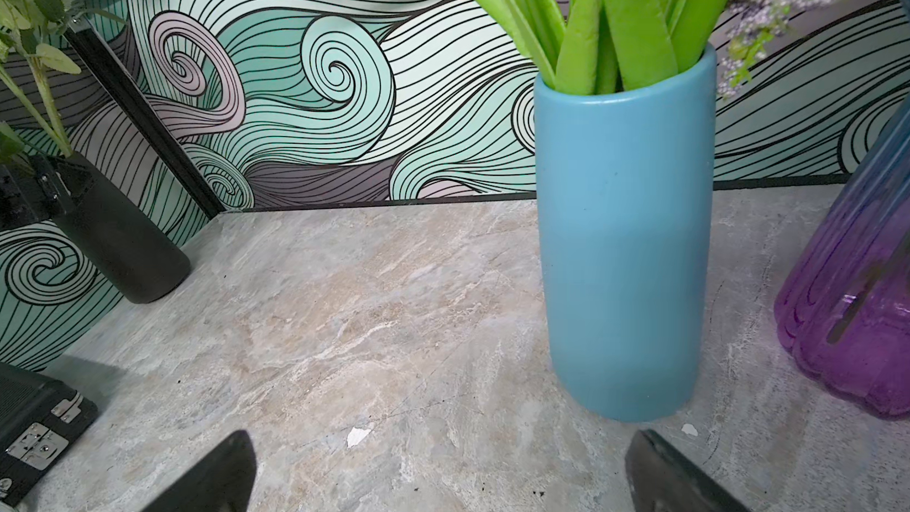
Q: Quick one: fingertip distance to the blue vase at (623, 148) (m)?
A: 0.131 m.
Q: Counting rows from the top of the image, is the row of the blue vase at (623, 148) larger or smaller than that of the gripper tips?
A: Smaller.
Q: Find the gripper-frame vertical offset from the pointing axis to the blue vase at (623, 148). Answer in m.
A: Up by 0.050 m.
